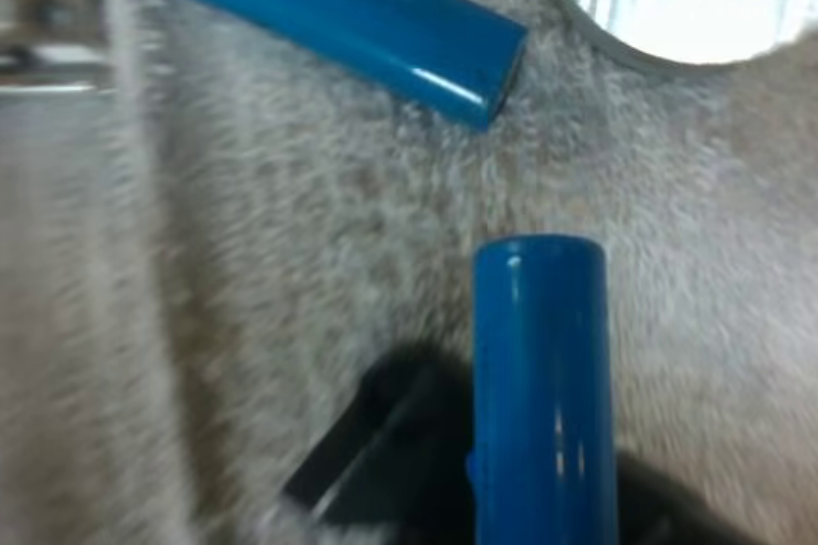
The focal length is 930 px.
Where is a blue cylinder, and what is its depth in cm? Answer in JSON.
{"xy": [543, 465], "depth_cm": 8.7}
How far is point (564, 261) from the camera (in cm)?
9.0
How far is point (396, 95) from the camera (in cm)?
16.2
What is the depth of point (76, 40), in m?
0.157
